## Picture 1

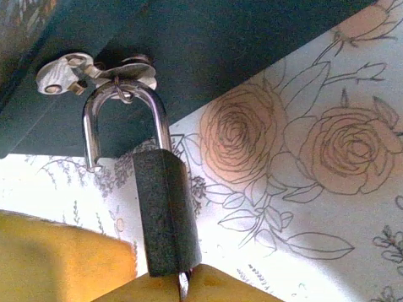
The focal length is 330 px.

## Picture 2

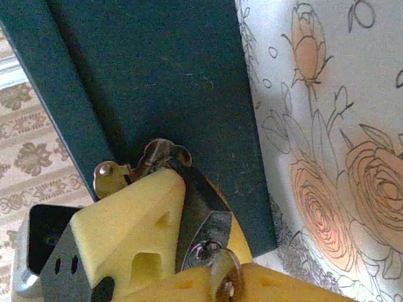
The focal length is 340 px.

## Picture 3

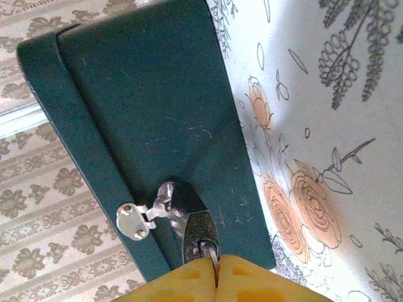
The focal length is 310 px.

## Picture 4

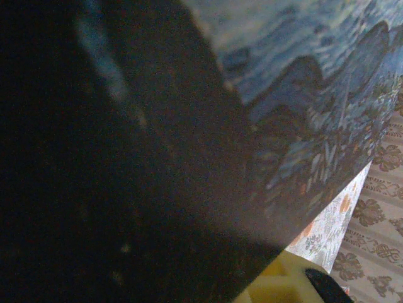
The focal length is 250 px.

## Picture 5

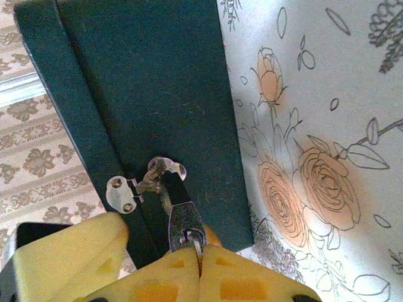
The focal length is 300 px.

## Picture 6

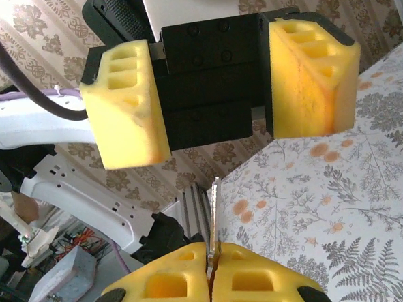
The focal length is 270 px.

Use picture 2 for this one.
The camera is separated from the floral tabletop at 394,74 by 5.6 cm.
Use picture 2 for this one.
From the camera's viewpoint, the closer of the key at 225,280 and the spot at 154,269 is the key at 225,280.
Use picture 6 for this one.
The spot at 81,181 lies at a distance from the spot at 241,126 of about 33.5 cm.
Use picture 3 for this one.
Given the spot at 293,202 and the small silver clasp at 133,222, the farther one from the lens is the small silver clasp at 133,222.
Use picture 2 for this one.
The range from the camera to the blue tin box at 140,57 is 12.1 cm.
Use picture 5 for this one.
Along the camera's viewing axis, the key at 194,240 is 9.6 cm out.
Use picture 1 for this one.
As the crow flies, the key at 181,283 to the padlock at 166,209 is 1.8 cm.
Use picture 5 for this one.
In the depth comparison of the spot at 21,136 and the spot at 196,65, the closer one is the spot at 196,65.
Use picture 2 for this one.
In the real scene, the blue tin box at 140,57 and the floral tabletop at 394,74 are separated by 8.6 cm, point to point.
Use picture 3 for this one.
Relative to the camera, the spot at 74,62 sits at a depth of 11.0 cm.
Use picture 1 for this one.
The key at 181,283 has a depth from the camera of 7.8 cm.
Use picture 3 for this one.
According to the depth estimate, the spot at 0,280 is 67.5 cm from the camera.
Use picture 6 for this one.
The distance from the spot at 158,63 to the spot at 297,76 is 7.0 cm.
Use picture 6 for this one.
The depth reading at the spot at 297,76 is 9.9 cm.
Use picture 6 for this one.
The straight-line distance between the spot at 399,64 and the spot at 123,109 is 69.7 cm.
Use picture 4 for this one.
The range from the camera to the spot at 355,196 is 53.3 cm.
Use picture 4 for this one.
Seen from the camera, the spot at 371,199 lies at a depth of 59.1 cm.
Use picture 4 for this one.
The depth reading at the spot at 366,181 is 60.7 cm.
